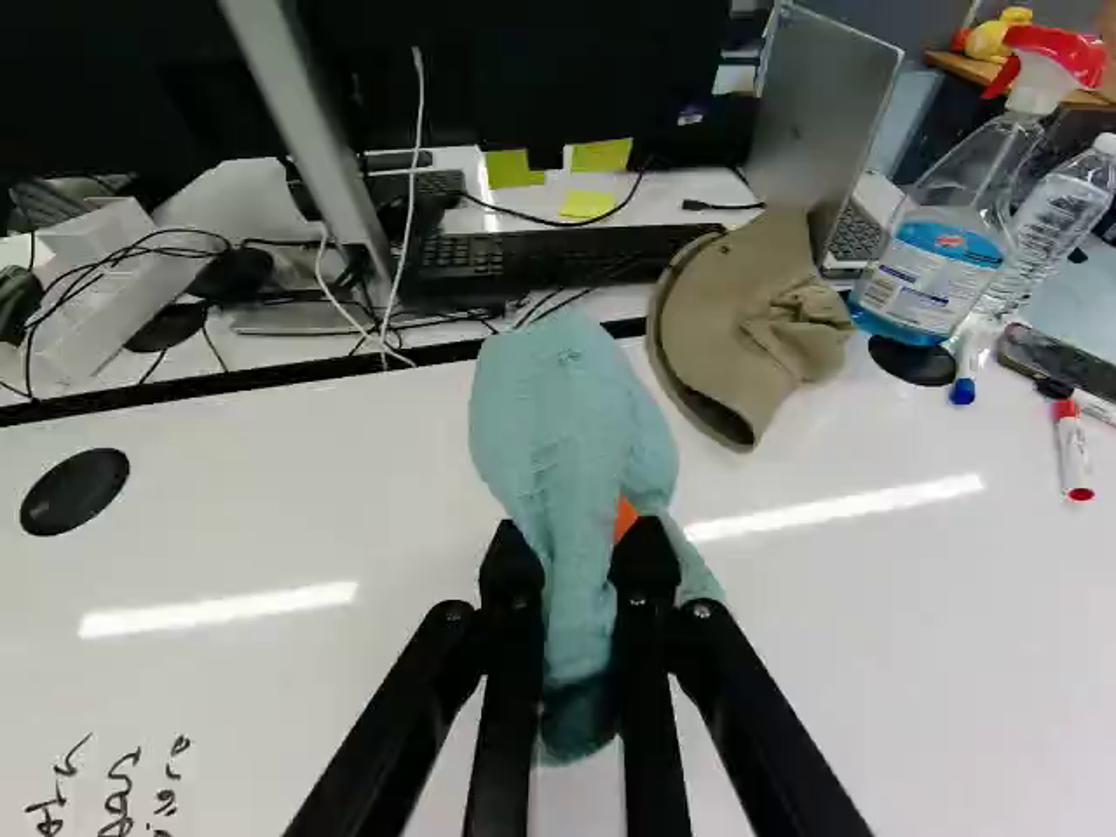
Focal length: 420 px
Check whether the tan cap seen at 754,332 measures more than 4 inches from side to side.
yes
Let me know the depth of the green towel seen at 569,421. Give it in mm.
The green towel seen at 569,421 sits about 123 millimeters away.
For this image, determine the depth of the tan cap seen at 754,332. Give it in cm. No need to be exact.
42 centimeters.
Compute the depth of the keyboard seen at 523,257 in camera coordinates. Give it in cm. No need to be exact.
Depth: 51 centimeters.
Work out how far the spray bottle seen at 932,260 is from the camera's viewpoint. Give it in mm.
It's roughly 394 millimeters from the lens.
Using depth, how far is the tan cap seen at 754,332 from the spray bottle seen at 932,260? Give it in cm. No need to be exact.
approx 18 centimeters
